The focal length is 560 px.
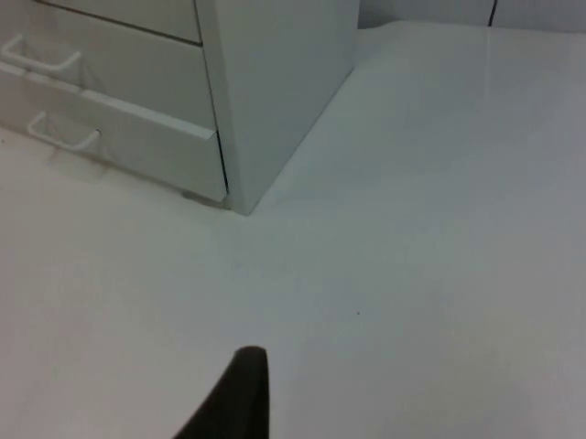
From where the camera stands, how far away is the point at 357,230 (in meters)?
0.490

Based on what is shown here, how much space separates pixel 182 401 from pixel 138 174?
24.6 centimetres

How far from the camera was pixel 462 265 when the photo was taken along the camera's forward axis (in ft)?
1.505

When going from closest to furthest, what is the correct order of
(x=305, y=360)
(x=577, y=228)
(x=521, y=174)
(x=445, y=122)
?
(x=305, y=360) → (x=577, y=228) → (x=521, y=174) → (x=445, y=122)

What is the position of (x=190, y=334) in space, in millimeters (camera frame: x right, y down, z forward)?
(-78, 76, 430)

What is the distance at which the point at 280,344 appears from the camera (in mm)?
420

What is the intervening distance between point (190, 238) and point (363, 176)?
6.83 inches

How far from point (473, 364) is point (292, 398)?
0.132 meters

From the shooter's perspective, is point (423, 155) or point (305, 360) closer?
point (305, 360)

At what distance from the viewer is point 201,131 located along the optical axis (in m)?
0.442

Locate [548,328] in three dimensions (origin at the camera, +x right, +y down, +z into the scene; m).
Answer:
(0.191, 0.069, 0.418)

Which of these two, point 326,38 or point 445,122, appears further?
point 445,122

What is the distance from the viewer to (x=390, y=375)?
40.0 centimetres

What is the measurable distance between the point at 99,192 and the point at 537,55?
507mm

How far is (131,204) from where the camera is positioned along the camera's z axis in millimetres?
523

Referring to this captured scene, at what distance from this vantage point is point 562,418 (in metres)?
0.374

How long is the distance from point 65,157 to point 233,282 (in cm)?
24.3

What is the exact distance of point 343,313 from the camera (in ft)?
1.427

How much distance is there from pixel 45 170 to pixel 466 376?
43.5cm

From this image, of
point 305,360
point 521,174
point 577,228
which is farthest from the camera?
point 521,174

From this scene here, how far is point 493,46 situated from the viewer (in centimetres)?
66.4

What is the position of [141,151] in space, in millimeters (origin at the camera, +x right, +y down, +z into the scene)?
(-134, -75, 497)

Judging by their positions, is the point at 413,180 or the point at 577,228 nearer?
the point at 577,228
